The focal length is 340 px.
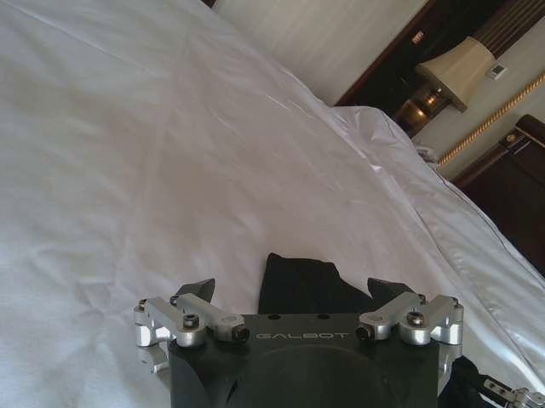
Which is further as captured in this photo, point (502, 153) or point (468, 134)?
point (468, 134)

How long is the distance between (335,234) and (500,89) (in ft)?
7.34

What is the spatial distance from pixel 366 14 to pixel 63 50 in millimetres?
3241

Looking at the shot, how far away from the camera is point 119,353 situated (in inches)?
7.05

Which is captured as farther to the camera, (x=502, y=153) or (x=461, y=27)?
(x=461, y=27)

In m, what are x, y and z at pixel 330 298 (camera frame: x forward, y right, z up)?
(0.346, 0.058, -0.092)

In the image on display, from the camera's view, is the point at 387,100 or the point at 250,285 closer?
the point at 250,285

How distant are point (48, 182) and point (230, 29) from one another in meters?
0.95

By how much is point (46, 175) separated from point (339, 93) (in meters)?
3.51

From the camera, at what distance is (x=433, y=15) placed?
2938 mm

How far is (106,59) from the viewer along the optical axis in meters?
0.39

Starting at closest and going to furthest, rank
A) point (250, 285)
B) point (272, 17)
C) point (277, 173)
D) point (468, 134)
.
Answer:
point (250, 285) < point (277, 173) < point (468, 134) < point (272, 17)

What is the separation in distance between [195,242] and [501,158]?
211.5cm

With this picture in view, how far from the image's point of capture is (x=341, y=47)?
3132 mm

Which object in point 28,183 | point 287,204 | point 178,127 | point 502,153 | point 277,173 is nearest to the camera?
point 28,183

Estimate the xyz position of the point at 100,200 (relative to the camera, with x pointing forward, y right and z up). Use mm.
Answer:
(234, -121, 6)

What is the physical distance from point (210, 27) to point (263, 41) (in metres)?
2.34

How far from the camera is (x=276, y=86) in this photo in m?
0.88

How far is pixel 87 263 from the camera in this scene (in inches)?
7.75

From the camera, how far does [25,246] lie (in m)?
0.18

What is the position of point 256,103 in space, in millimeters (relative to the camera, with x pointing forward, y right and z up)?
(651, -34, 206)

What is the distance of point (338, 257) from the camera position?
438 millimetres

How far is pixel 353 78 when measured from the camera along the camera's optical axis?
3346 mm
